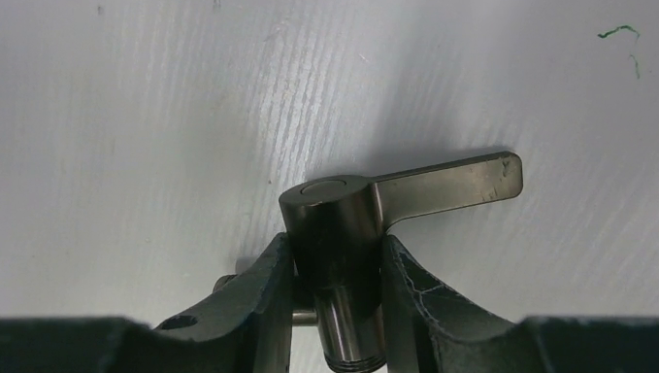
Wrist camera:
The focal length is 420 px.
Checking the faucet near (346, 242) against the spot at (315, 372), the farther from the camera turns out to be the spot at (315, 372).
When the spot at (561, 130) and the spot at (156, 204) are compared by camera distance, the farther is the spot at (156, 204).
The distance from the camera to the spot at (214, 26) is fourteen centimetres.
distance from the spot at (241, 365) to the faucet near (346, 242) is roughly six centimetres
